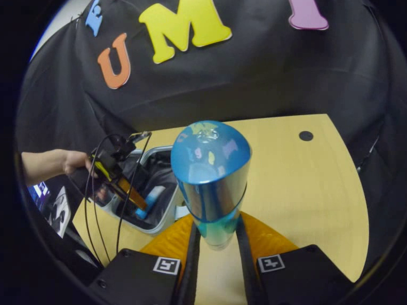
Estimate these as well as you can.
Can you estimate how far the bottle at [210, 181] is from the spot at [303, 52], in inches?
roughly 28.3 inches
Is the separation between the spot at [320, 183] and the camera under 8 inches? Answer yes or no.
no
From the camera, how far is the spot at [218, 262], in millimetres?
Roughly 344 millimetres from the viewpoint.
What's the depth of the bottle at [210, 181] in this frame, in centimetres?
About 6.0 centimetres from the camera.
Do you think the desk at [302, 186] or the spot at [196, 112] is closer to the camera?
Looks like the desk at [302, 186].
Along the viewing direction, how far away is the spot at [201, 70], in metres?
Somewhere near 0.671 metres.
